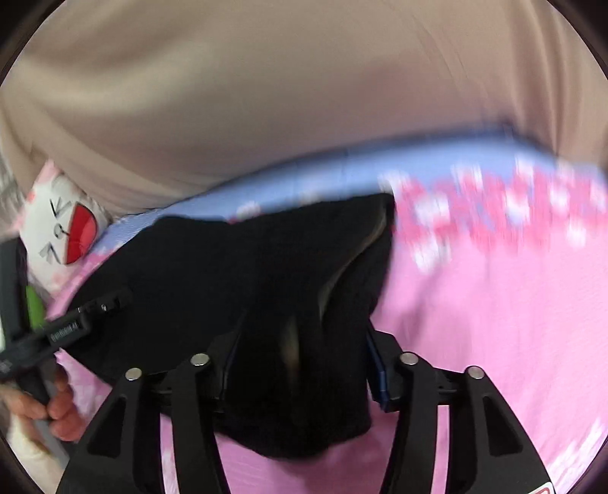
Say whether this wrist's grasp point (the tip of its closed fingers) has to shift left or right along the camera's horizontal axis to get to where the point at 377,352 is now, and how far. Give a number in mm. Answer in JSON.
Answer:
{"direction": "right", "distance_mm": 28}

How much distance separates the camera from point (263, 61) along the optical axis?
15.5cm

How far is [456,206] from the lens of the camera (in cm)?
18.1

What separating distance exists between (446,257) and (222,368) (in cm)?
16.5

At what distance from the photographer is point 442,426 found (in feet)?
0.273

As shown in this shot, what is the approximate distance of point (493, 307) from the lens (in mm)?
115

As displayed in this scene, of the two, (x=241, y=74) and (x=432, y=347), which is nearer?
(x=432, y=347)

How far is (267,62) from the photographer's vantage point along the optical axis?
6.16 inches

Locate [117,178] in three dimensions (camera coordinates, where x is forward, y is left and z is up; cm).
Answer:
(33.9, 37.5, 15.3)

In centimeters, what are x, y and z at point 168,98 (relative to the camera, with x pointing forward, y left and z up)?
(17.9, 14.9, 17.0)

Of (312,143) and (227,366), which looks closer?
(227,366)

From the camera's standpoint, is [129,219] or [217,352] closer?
[217,352]

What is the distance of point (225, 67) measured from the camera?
0.157m

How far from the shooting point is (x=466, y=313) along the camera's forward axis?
12.2cm

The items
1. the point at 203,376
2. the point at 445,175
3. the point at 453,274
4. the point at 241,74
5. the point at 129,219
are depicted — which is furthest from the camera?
the point at 129,219

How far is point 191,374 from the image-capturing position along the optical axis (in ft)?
0.217

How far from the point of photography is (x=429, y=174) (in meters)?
0.221

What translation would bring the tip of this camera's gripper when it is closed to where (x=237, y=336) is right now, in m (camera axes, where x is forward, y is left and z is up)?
(-0.031, 0.032, 0.000)

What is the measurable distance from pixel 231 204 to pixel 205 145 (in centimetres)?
9.7

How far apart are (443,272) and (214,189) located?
1.212 ft

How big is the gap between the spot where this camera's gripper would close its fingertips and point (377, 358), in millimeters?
55

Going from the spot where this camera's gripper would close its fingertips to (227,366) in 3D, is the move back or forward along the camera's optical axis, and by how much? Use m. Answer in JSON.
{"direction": "back", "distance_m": 0.050}

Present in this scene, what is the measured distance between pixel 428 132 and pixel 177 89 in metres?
0.300

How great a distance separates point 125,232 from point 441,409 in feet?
2.114

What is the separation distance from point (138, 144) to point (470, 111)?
44.2cm

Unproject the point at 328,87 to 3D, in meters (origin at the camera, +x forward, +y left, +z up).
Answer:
(0.183, -0.023, 0.160)

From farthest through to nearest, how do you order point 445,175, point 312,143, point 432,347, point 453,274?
1. point 312,143
2. point 445,175
3. point 453,274
4. point 432,347
